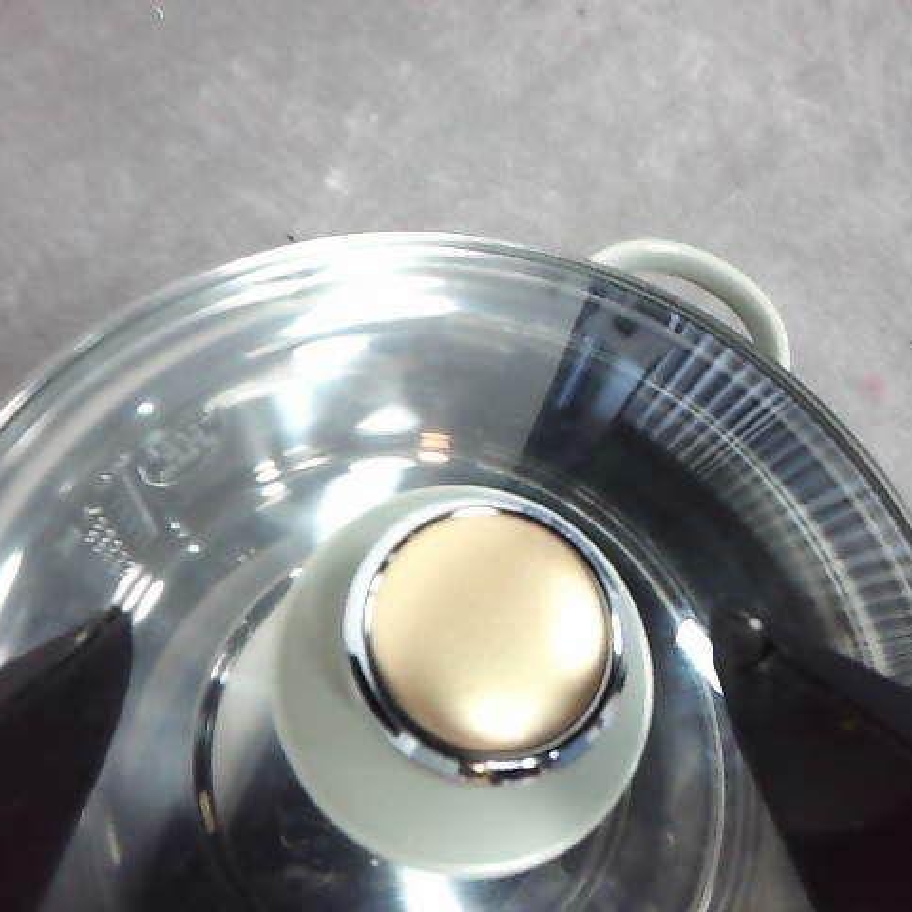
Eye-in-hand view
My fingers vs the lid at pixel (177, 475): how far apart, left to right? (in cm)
left 6.7
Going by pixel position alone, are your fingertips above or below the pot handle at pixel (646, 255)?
below
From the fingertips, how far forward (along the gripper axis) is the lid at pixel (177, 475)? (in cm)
10.4
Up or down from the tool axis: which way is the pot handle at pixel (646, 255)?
up
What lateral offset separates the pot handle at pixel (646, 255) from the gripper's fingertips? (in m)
right 0.070
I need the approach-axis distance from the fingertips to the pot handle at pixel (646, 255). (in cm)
16.0
